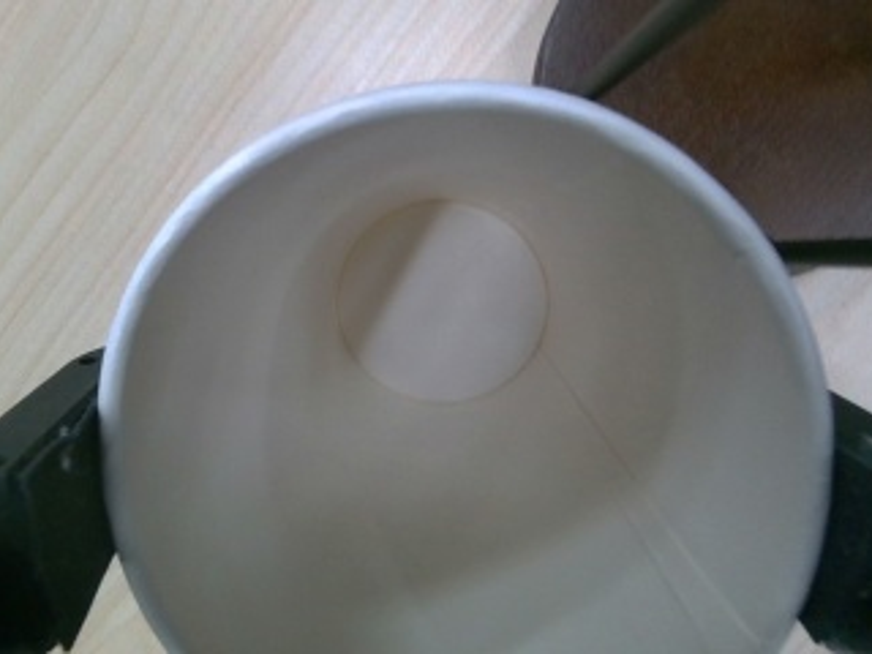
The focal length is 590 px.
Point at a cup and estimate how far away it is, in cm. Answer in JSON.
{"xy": [459, 410], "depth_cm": 16.5}
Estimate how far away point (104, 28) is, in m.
0.180
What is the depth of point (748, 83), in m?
0.156
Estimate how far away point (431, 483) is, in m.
0.128
